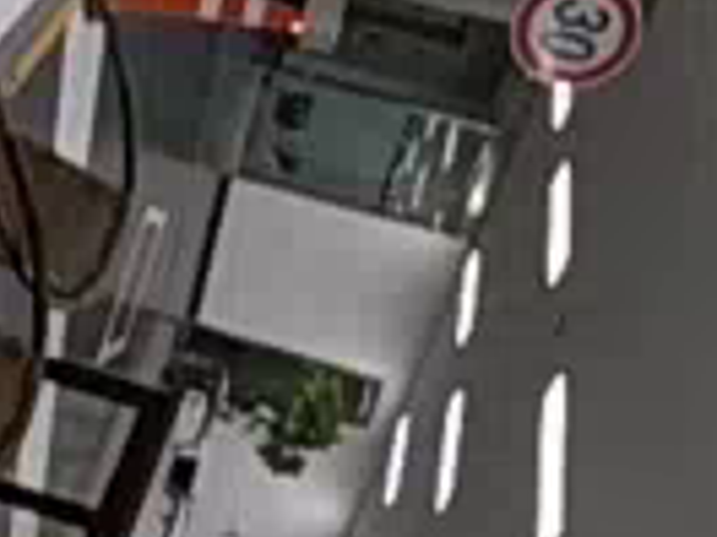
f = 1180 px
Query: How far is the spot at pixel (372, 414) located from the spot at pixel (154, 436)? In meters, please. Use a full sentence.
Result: Going straight from the spot at pixel (372, 414) to the spot at pixel (154, 436) covers 7.73 m.
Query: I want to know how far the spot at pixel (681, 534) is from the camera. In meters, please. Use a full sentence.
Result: The spot at pixel (681, 534) appears at a camera distance of 4.56 m.
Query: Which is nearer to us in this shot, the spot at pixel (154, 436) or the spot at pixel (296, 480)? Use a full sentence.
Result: Between the spot at pixel (154, 436) and the spot at pixel (296, 480), the lens is nearest to the spot at pixel (154, 436).
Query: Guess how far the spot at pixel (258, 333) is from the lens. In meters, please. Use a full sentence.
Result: In this image, the depth of the spot at pixel (258, 333) is roughly 9.59 m.
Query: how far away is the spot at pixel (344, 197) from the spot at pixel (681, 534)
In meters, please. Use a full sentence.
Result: The actual distance between the spot at pixel (681, 534) and the spot at pixel (344, 197) is close to 5.41 m.
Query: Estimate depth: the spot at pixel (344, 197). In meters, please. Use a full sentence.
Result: The depth of the spot at pixel (344, 197) is 9.58 m.
